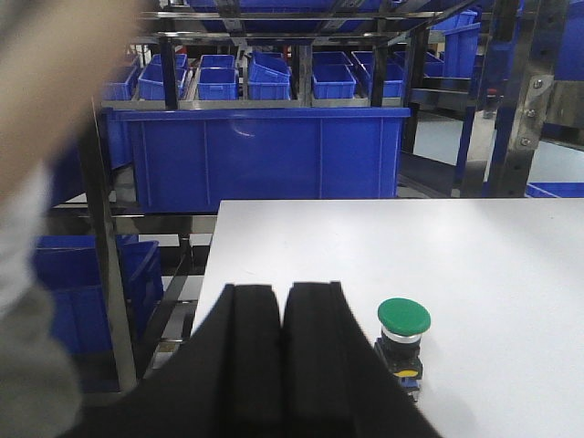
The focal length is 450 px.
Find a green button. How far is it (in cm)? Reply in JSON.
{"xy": [406, 318], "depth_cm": 32.5}
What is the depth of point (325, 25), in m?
1.083
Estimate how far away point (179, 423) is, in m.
0.064
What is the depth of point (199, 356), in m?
0.083
